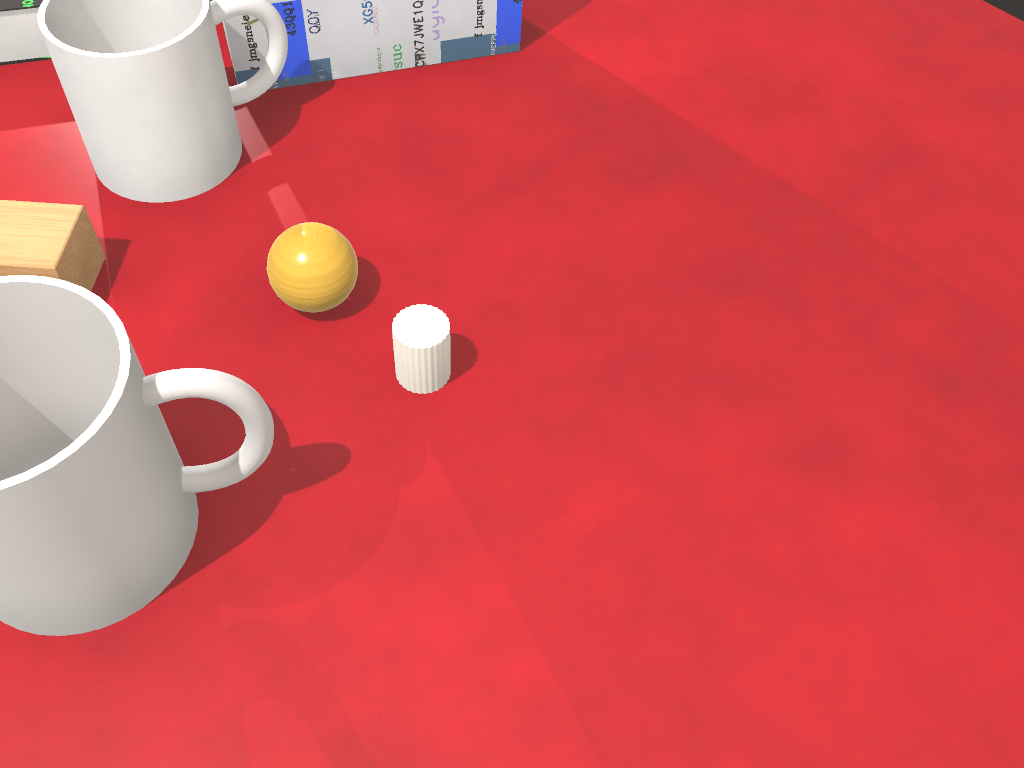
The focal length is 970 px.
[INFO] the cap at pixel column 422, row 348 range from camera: 0.393 m
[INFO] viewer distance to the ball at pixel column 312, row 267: 0.413 m
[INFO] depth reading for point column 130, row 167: 0.463 m
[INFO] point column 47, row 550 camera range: 0.302 m
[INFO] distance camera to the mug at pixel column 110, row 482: 0.301 m
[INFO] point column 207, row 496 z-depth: 0.384 m
